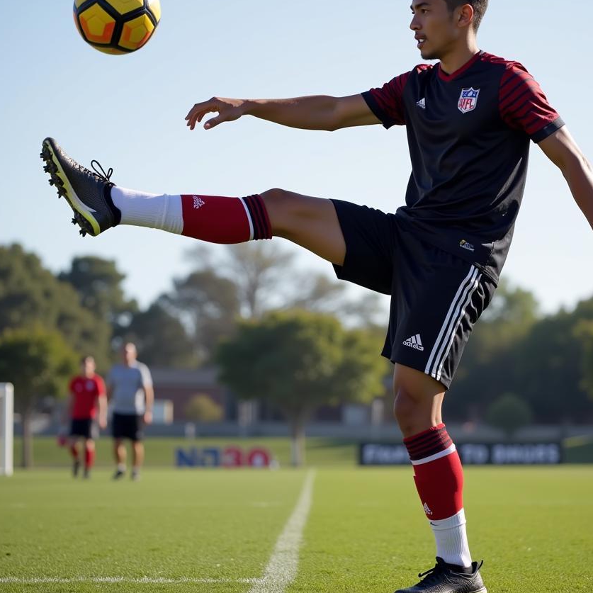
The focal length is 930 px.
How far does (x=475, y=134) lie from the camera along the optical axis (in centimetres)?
393

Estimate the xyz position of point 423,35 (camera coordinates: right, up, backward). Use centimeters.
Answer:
(56, 114, -407)

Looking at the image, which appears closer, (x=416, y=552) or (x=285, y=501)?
(x=416, y=552)

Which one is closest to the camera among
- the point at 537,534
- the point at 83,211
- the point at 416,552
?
the point at 83,211

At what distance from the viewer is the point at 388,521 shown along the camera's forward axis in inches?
286

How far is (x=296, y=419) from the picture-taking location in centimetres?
5352

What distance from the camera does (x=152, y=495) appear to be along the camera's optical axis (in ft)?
35.1

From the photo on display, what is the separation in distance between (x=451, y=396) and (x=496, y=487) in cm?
6510

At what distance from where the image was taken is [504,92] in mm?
3839

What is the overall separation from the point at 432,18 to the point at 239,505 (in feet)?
20.2

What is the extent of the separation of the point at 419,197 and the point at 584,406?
7231 centimetres

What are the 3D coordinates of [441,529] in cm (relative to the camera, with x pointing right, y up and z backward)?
(62, -99, -397)

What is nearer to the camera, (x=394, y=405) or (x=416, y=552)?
(x=394, y=405)

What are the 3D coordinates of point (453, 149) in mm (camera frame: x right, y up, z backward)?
(672, 630, -3972)

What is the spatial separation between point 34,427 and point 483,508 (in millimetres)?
63423

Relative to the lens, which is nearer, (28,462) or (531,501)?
(531,501)

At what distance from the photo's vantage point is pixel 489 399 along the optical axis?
7902 cm

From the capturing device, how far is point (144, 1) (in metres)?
5.27

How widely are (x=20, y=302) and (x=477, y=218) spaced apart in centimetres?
7664

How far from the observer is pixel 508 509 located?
8.63 metres

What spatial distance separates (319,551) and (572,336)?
72.9 m

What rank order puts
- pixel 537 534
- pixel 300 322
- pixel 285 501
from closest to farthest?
pixel 537 534, pixel 285 501, pixel 300 322

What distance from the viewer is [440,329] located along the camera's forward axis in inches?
151
